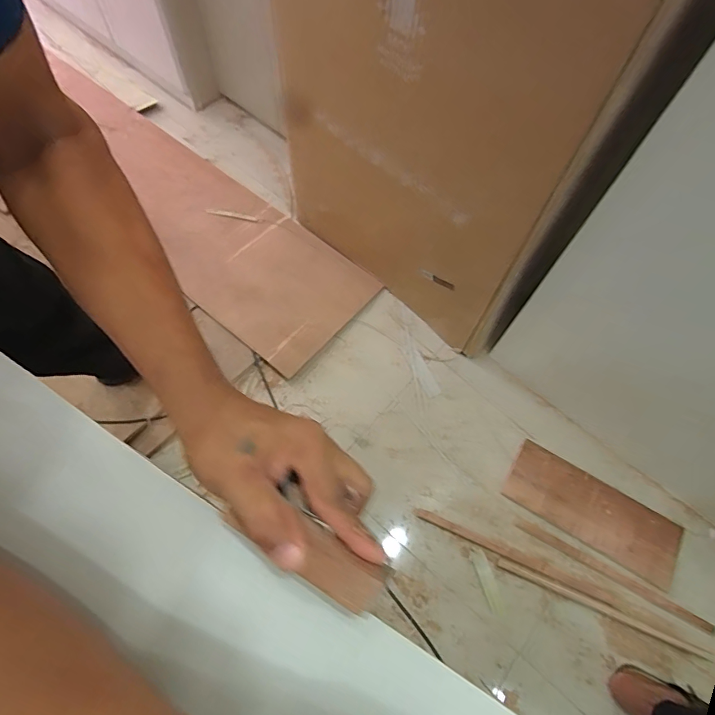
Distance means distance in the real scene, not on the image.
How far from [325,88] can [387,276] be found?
514 mm

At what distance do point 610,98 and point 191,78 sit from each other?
5.329ft

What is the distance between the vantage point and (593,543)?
1.025 metres

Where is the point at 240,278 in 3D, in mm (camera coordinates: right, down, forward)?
(-378, -256, 1383)

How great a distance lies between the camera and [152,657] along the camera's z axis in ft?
0.788

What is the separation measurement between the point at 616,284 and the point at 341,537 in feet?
2.660

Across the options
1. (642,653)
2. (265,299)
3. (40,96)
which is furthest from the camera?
(265,299)

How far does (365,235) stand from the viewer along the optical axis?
4.109ft

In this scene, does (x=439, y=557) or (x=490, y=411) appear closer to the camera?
(x=439, y=557)

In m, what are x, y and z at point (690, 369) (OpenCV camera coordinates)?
(0.652, 0.023, 0.819)

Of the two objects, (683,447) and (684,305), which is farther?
(683,447)

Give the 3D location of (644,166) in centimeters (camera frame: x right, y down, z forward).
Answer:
(45.0, -29.9, 66.2)

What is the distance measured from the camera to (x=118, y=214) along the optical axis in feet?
1.020

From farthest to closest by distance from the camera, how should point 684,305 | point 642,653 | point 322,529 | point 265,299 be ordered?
1. point 265,299
2. point 642,653
3. point 684,305
4. point 322,529

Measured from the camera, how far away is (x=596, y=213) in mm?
773

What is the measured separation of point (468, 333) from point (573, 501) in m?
0.519

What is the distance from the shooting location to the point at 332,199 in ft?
4.178

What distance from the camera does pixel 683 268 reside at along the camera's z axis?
0.734 metres

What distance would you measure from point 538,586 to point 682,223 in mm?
829

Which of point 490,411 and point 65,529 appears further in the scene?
point 490,411

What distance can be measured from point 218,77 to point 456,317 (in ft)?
4.419

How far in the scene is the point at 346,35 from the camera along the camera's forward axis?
2.856 feet

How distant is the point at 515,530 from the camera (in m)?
1.055
